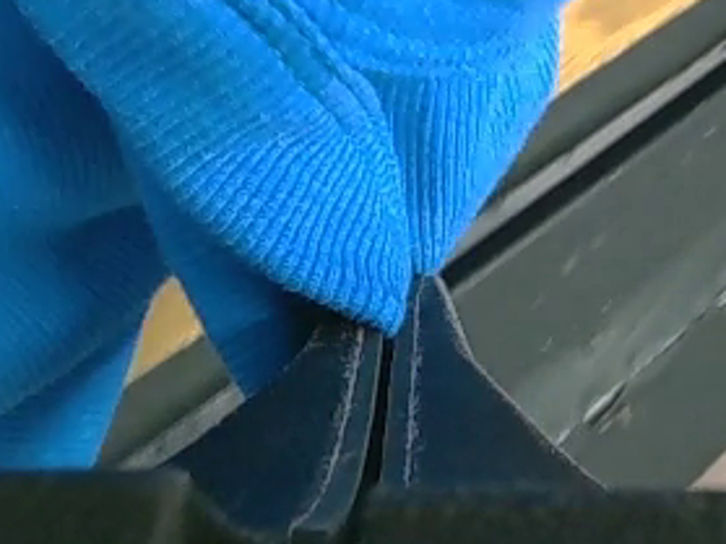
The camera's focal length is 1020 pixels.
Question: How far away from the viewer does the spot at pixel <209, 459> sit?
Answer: ~8.4 centimetres

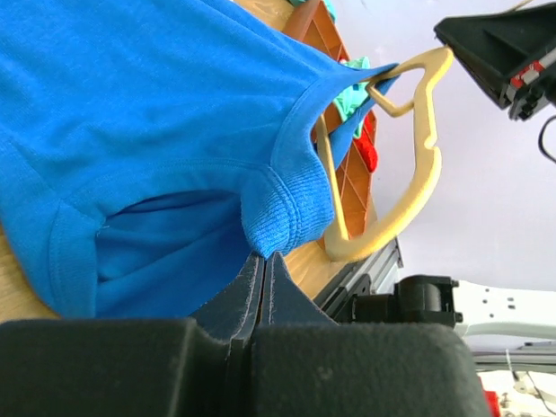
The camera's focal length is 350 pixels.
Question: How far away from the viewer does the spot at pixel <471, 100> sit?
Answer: ~66.8 centimetres

